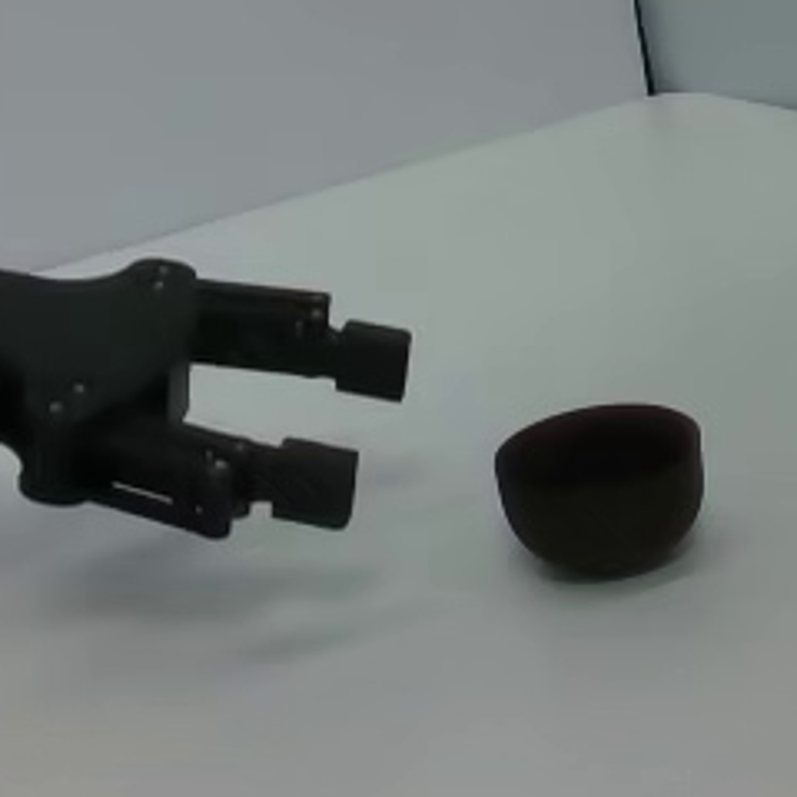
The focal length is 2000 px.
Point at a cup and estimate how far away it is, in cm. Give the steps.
Location: (602, 489)
Edges: (499, 493), (702, 493)
Size in pixels = 702 − 499 = 203 px
True size ≈ 4.9 cm
Depth = focal length × true size ÷ size in pixels = 2000 × 4.9 ÷ 203 = 48.3 cm
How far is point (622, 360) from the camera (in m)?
0.628
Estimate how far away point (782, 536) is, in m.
0.489
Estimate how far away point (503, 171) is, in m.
0.890
